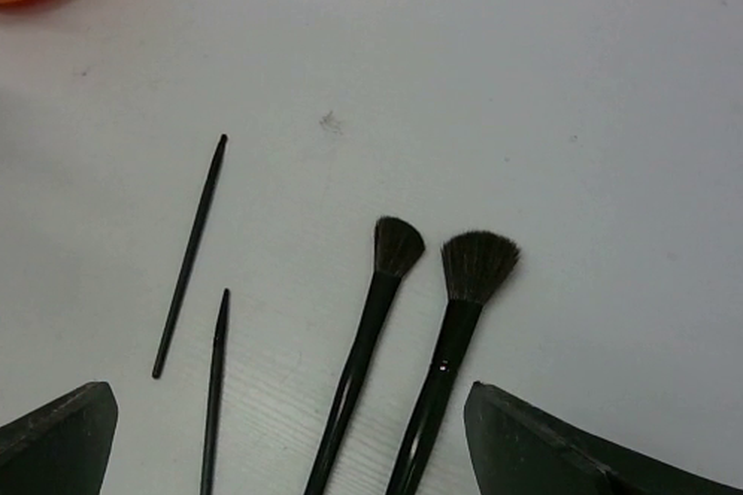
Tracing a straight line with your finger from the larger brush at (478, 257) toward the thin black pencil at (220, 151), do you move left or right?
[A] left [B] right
[A]
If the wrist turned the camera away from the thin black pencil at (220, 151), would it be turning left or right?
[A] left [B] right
[B]
